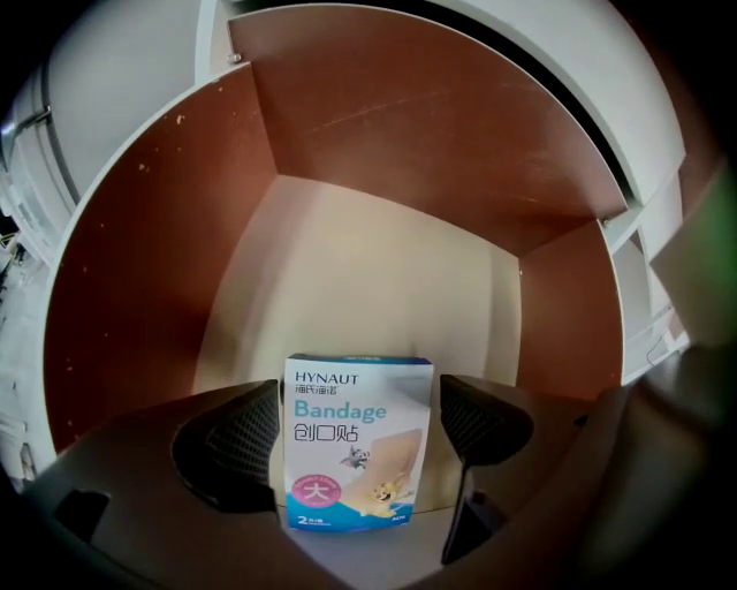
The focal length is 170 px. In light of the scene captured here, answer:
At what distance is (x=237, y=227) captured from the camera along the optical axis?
0.105 meters

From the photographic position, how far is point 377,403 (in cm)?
8.1

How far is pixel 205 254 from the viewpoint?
0.083m

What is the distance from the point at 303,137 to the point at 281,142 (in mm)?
19

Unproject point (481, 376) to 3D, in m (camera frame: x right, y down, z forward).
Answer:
(0.094, 0.066, 0.118)

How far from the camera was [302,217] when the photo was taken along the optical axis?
12.1 cm

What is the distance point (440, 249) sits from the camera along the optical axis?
13.5cm

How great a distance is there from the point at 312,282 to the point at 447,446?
0.160 metres

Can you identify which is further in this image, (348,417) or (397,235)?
(397,235)

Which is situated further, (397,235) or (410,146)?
(397,235)

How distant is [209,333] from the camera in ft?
0.311

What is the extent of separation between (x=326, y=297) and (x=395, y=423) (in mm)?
86

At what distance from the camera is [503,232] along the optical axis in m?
0.131

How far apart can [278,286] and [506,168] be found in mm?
171

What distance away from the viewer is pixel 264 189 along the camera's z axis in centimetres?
11.8

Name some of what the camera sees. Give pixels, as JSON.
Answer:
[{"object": "open desk drawer", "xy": [149, 255]}]

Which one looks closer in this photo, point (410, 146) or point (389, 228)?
point (410, 146)

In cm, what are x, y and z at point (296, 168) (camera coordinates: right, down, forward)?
(-5.8, -10.5, 12.0)
